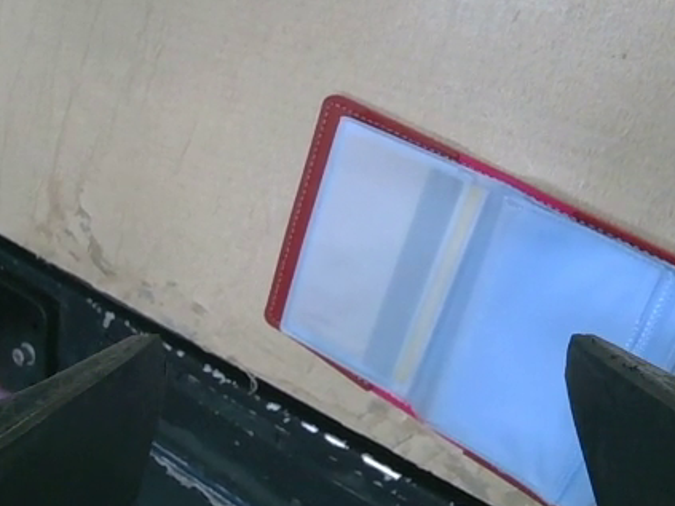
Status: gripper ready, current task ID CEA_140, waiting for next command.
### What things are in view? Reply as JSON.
["red card holder with clear plastic sleeves", "worn wooden surface", "black chipped edge", "two dark gripper fingers"]

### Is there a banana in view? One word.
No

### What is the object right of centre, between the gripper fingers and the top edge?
It is an open red holder with clear plastic sleeves.

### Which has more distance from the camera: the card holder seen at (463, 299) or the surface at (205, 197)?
The surface at (205, 197) is further away.

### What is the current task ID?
The current task ID is CEA_140.

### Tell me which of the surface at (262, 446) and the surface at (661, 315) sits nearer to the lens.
That's the surface at (661, 315).

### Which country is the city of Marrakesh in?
Marrakesh is in Morocco.

